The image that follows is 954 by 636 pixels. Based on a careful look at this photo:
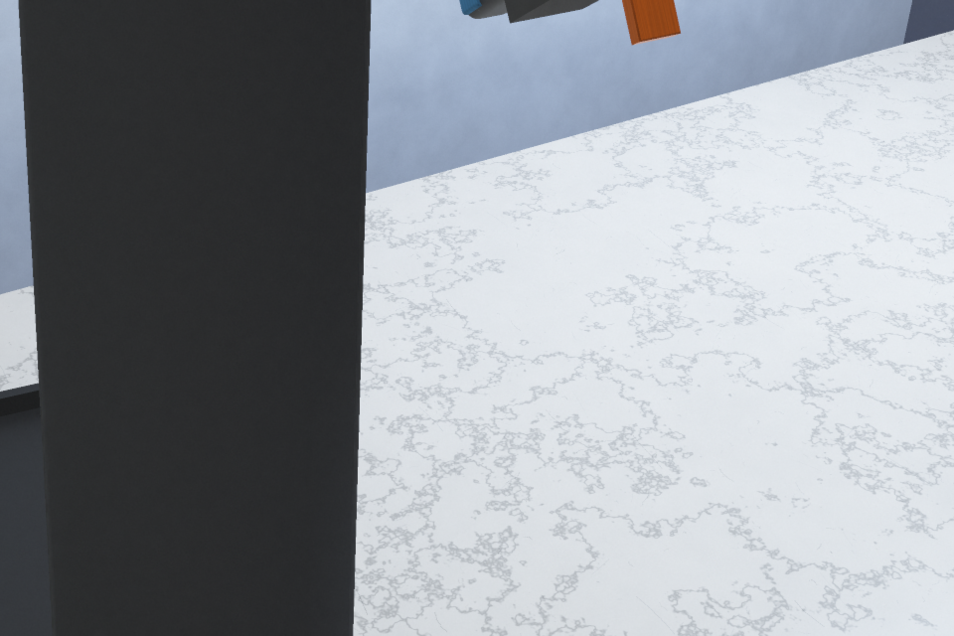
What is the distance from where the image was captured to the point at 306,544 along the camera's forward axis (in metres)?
0.199

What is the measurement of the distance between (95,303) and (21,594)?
406 mm

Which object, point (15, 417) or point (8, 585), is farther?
point (15, 417)

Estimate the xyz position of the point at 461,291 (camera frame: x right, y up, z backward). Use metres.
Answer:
(-0.011, 0.018, -0.789)

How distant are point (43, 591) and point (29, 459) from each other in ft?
0.349

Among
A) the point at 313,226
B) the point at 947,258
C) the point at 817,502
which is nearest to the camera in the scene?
the point at 313,226

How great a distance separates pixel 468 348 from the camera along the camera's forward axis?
2.386 ft

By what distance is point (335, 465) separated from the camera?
203mm

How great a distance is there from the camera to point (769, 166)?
982mm

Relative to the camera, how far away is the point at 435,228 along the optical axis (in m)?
0.872

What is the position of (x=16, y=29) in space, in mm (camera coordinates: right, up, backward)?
(-354, 222, -875)

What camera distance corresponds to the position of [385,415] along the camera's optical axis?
664 millimetres

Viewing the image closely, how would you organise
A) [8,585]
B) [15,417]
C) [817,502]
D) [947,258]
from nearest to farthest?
[8,585]
[817,502]
[15,417]
[947,258]

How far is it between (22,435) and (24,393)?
0.028 m

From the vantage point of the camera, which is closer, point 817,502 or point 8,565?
point 8,565

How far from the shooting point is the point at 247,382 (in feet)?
0.602

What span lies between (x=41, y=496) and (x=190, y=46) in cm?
48.2

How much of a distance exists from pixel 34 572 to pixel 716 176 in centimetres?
63.6

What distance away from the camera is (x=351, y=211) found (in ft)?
0.634

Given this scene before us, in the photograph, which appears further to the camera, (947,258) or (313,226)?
(947,258)

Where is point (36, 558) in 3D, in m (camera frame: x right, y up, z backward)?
(-0.214, -0.117, -0.552)

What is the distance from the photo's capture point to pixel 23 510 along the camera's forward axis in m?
0.582

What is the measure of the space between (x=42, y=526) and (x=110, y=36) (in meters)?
0.461
